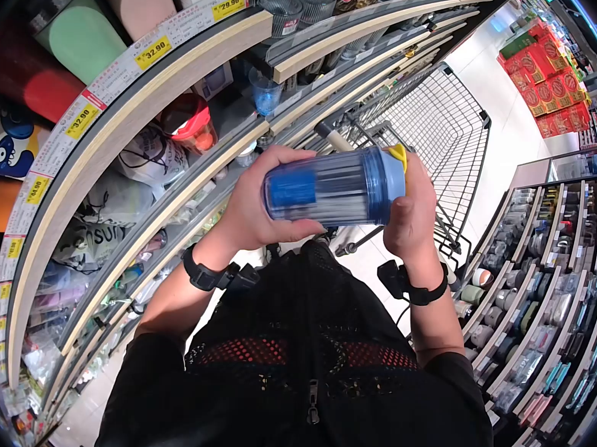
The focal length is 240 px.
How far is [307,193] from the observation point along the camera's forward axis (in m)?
0.23

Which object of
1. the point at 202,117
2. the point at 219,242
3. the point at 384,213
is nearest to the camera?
the point at 384,213

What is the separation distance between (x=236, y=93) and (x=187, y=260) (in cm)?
39.7

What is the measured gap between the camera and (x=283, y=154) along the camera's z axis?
236 mm

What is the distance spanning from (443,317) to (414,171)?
228mm

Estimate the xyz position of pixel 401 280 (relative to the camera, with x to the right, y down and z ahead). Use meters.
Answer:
(0.154, 0.085, 0.319)

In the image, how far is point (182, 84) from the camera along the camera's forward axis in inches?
7.02

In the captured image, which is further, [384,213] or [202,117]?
[202,117]

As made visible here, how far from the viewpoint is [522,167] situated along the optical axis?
1491 millimetres

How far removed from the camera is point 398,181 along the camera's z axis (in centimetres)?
20.7

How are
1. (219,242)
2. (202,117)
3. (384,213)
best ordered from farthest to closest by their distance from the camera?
(202,117) > (219,242) > (384,213)

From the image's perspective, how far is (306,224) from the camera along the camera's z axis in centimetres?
23.2

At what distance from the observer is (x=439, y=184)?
903mm

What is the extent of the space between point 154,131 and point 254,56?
20.3 centimetres

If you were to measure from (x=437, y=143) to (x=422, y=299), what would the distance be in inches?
40.38

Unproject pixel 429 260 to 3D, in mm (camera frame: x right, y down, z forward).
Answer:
(165, 47, 262)

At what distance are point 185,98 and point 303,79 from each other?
34.2 cm

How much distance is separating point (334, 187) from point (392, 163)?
0.228 ft

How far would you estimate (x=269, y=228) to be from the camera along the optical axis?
0.775 feet

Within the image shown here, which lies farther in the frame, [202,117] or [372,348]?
[202,117]

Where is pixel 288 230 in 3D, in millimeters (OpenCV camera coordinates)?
(-10, 7, 233)

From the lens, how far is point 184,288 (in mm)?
280

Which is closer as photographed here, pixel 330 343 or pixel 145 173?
pixel 330 343
